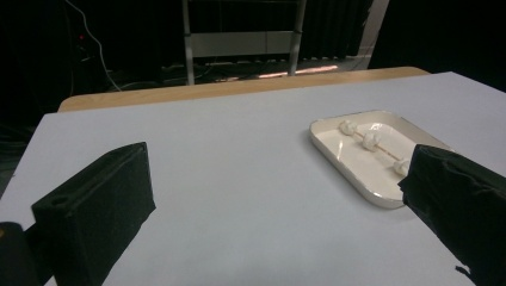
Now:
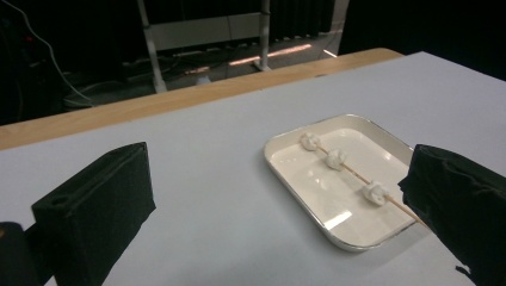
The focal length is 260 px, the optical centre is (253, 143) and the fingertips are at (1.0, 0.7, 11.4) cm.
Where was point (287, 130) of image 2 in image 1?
[328, 117]
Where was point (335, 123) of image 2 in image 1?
[370, 117]
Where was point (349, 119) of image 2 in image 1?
[382, 115]
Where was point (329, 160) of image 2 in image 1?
[365, 141]
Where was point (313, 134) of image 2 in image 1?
[351, 121]
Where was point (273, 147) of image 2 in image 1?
[318, 128]
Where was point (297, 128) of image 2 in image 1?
[337, 116]
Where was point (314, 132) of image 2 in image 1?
[352, 120]
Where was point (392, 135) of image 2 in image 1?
[420, 129]
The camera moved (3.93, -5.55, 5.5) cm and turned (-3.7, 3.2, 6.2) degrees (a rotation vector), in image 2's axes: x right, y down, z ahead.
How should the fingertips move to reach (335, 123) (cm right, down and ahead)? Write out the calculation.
In image 1: (370, 117)
Lens distortion: small
With the camera's turn undone = (370, 117) rotated by (3.7, -3.2, -6.2) degrees = (350, 89)
Disparity in y = 89 - 123 = -34 px
Pixels from centre = 89 - 143 = -54 px
Depth = (focal length * move down - pixels from centre * move ahead) / disparity = (260 * (-5.55) - (-54) * 5.5) / (-34) = (-1443 - (-297)) / (-34) = -1146 / (-34) = 33.7 cm
Right of the camera = (x - centre x) * depth / focal length = (335 - 253) * 33.7 / 260 = 10.6 cm
Down from the camera = (y - centre y) * depth / focal length = (123 - 143) * 33.7 / 260 = -2.6 cm
From the fingertips = (right, down, depth) - fingertips = (10.6, -2.6, 33.7) - (1.0, 0.7, 11.4) = (9.6, -3.3, 22.3) cm
Is that point where the fingertips would close? no
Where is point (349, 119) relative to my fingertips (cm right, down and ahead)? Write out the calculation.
In image 1: (382, 115)
Lens distortion: small
With the camera's turn undone = (382, 115) rotated by (3.7, -3.2, -6.2) degrees = (361, 86)
Disparity in y = 86 - 119 = -33 px
Pixels from centre = 86 - 143 = -57 px
Depth = (focal length * move down - pixels from centre * move ahead) / disparity = (260 * (-5.55) - (-57) * 5.5) / (-33) = (-1443 - (-313.5)) / (-33) = -1129.5 / (-33) = 34.2 cm
Right of the camera = (x - centre x) * depth / focal length = (349 - 253) * 34.2 / 260 = 12.6 cm
Down from the camera = (y - centre y) * depth / focal length = (119 - 143) * 34.2 / 260 = -3.2 cm
From the fingertips = (right, down, depth) - fingertips = (12.6, -3.2, 34.2) - (1.0, 0.7, 11.4) = (11.6, -3.9, 22.8) cm
Is that point where the fingertips would close? no
